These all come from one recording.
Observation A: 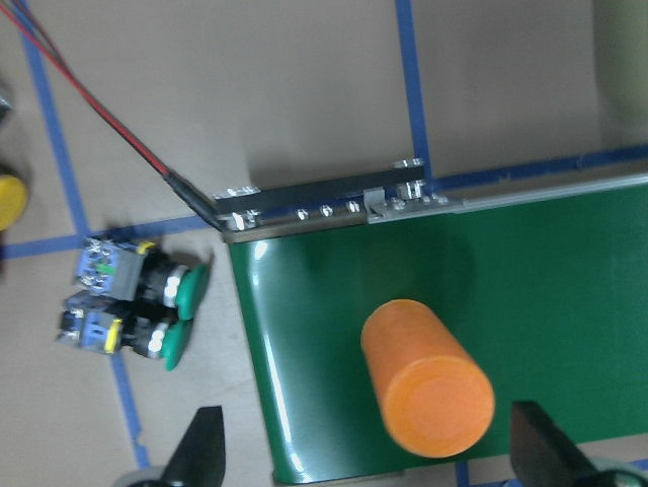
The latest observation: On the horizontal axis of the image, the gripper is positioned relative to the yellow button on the right.
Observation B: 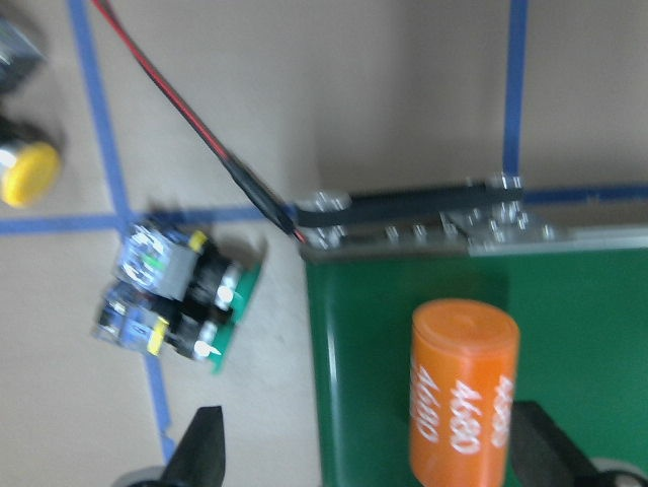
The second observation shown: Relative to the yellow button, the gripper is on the right.
